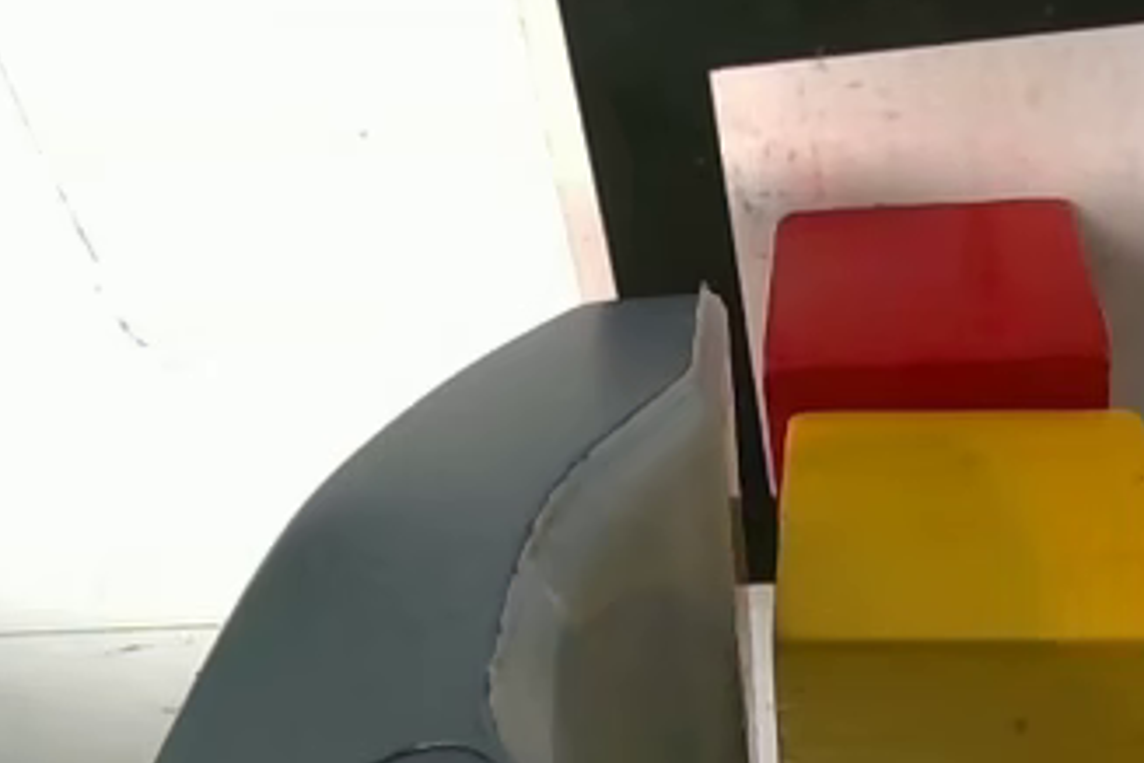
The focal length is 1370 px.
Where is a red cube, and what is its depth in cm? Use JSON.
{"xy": [939, 313], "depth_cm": 16.4}
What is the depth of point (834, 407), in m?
0.16
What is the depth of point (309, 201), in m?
0.20
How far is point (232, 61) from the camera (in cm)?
18.4
